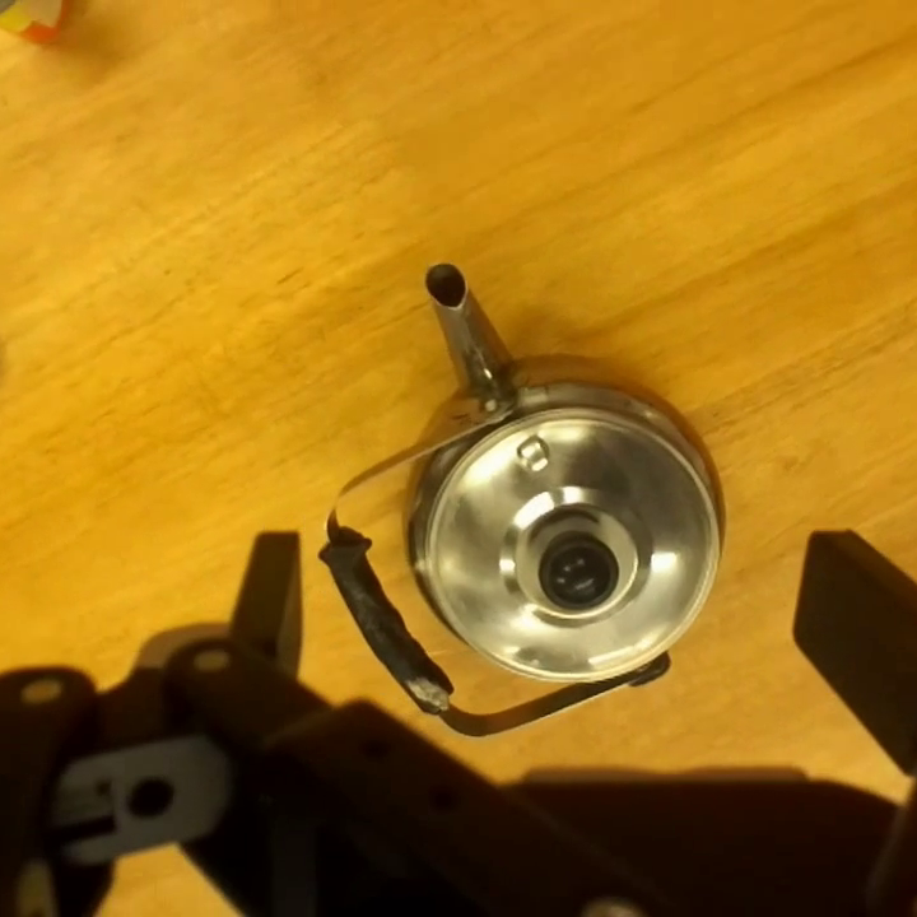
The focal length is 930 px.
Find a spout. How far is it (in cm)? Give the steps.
Location: (480, 358)
Endpoints: (447, 264), (497, 407)
Size in the image = √((497 - 447)² + (407 - 264)²) = 151 px
Real size ≈ 4.9 cm
Depth = focal length · real size / size in the image = 930 · 4.9 / 151 = 30.2 cm
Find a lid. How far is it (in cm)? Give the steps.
Location: (566, 564)
Endpoints: (438, 490), (704, 596)
Size in the image = √((704 - 438)² + (596 - 490)²) = 286 px
Real size ≈ 9.4 cm
Depth = focal length · real size / size in the image = 930 · 9.4 / 286 = 30.6 cm
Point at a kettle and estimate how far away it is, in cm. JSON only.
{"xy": [554, 485], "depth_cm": 29.6}
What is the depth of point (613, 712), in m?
0.408
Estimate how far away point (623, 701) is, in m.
0.406
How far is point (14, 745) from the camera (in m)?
0.096
